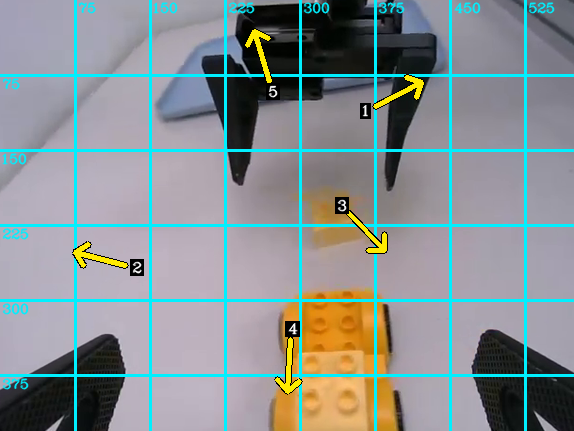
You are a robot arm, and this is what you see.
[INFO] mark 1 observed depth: 211 mm
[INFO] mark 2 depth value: 337 mm
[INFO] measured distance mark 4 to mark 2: 256 mm
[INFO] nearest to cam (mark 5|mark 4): mark 4
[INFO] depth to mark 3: 261 mm
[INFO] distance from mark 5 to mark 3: 170 mm
